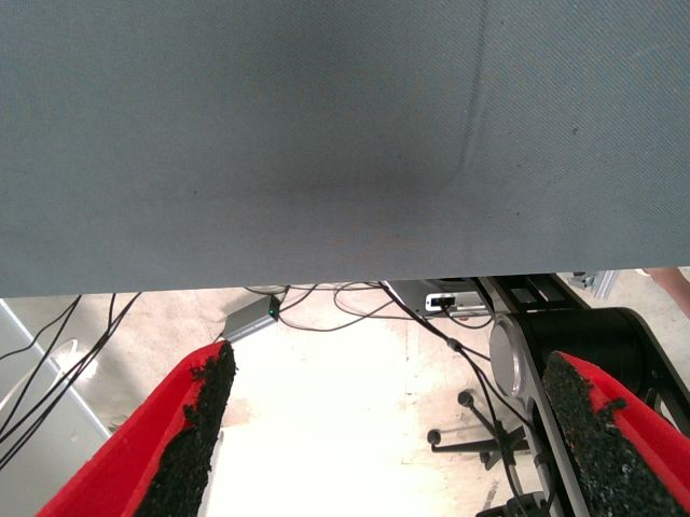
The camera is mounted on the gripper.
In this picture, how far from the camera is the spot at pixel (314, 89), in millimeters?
168 millimeters
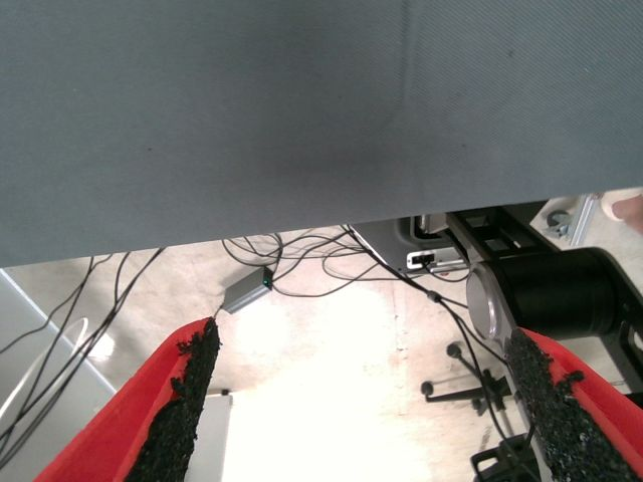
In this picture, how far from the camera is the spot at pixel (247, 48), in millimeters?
163 millimeters
